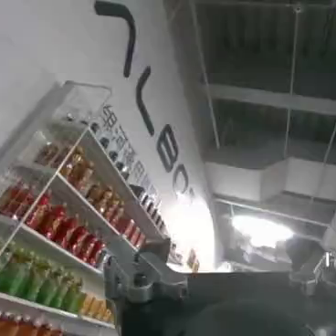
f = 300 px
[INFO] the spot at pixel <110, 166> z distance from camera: 2.18 meters.
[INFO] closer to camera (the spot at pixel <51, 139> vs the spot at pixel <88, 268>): The spot at pixel <51, 139>.
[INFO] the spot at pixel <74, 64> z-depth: 2.23 meters.
